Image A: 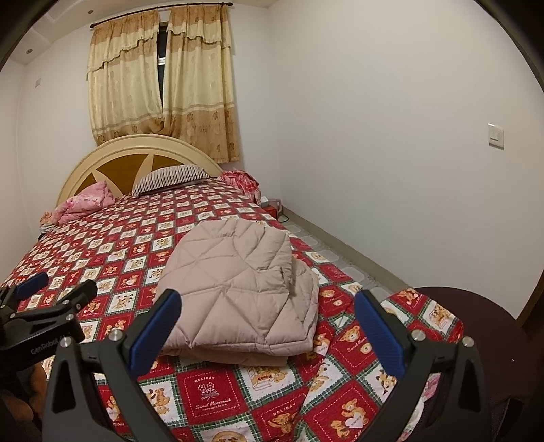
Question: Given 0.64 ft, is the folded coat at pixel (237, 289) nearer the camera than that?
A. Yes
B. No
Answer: B. No

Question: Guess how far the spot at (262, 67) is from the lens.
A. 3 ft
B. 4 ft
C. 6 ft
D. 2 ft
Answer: C. 6 ft

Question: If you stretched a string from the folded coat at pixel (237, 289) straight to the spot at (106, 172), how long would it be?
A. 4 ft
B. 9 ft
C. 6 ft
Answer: C. 6 ft

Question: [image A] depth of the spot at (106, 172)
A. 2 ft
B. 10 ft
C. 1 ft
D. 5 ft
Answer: D. 5 ft

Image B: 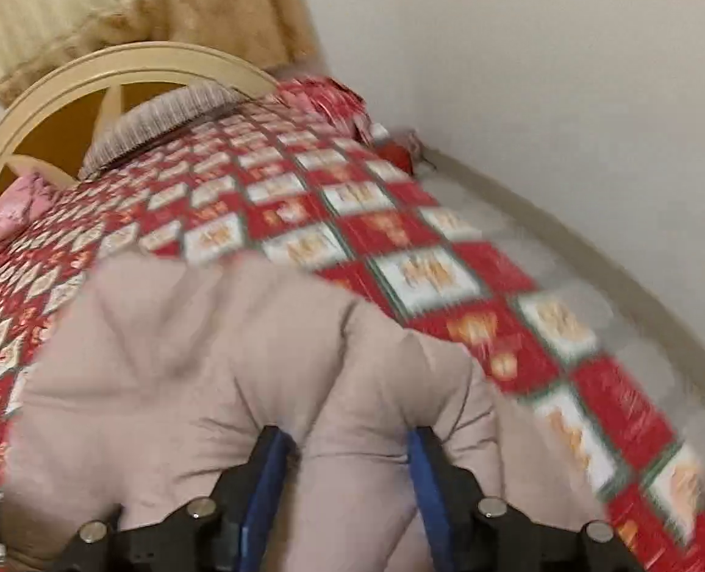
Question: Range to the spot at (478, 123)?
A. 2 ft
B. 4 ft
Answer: B. 4 ft

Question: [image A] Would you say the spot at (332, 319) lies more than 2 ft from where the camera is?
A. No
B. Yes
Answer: A. No

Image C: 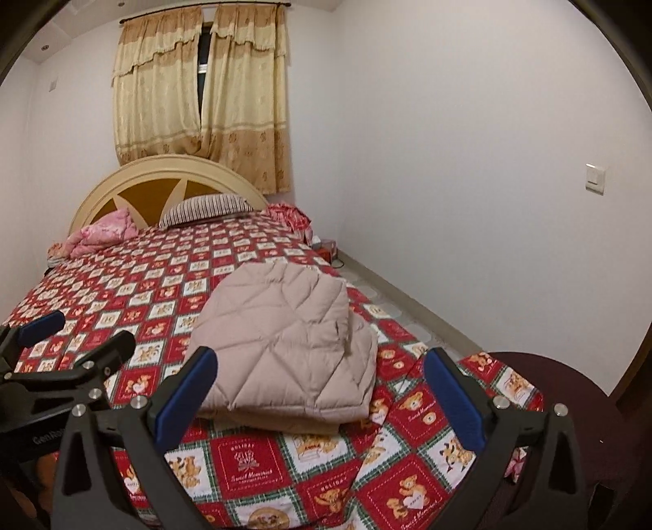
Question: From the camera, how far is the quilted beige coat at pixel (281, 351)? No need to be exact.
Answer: 1 ft

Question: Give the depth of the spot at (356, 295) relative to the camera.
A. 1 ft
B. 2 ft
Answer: B. 2 ft

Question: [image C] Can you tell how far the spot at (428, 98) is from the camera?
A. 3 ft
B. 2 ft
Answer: A. 3 ft

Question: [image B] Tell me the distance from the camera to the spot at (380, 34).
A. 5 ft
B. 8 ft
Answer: A. 5 ft

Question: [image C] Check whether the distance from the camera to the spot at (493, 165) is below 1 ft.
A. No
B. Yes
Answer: A. No

